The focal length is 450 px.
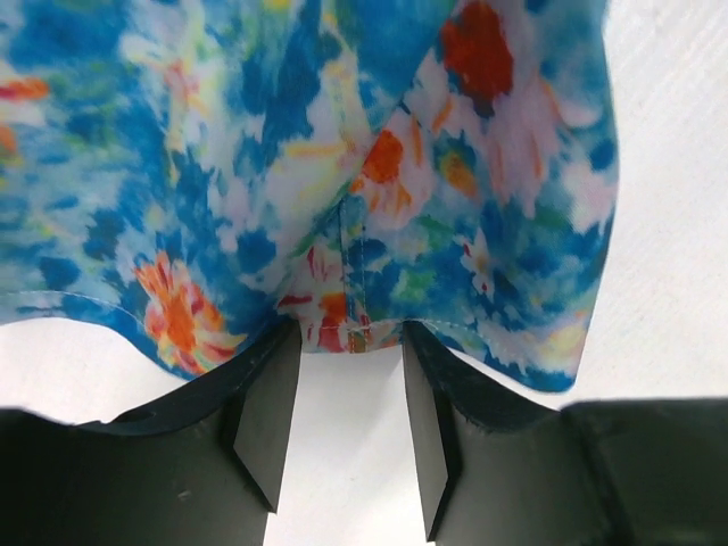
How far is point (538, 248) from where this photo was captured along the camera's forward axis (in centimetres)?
10.0

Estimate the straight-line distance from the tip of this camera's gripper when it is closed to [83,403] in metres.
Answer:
0.102

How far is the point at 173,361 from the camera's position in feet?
0.417

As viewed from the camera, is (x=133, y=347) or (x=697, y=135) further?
(x=133, y=347)

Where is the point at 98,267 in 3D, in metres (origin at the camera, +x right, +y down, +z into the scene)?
(-0.077, -0.003, 0.126)

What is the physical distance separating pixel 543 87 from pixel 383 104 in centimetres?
3.0

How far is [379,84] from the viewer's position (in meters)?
0.083

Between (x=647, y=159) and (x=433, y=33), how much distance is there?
80 millimetres

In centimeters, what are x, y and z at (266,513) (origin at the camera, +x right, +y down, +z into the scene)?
(-2.3, 5.4, 10.2)

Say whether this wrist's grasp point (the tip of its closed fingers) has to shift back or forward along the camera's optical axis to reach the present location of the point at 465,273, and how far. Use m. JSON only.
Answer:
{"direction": "back", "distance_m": 0.021}

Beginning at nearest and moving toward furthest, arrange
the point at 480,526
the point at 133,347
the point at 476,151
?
the point at 480,526
the point at 476,151
the point at 133,347

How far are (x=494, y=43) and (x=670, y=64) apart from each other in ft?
0.194

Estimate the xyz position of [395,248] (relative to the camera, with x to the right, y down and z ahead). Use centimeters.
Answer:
(0.8, -0.9, 12.7)

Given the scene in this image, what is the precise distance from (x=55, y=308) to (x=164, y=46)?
0.088 meters

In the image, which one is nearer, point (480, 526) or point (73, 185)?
point (480, 526)

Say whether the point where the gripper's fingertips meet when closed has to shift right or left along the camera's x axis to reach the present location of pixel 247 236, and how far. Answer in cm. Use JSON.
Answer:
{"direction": "left", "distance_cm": 2.1}

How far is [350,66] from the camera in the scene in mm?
80

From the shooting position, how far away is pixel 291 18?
77 millimetres

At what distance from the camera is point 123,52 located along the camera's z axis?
3.57 inches

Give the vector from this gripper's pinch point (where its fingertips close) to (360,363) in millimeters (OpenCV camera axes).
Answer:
(3, 13, 8)

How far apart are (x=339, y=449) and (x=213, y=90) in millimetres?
141

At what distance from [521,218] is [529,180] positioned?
0.010 metres

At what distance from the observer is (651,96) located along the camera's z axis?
0.116m

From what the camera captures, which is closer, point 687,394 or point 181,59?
point 181,59

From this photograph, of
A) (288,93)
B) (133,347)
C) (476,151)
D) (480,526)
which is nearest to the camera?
(480,526)

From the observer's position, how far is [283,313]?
137mm

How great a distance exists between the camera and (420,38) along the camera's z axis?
0.081 metres
